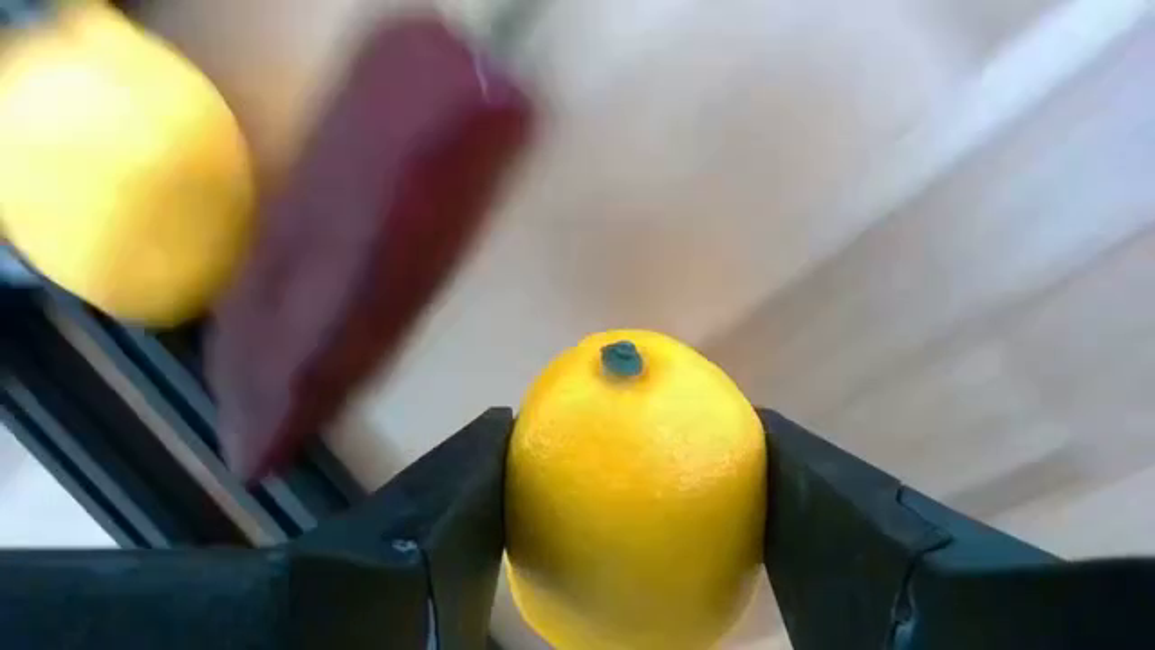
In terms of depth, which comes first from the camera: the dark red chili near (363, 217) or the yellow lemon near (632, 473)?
yellow lemon

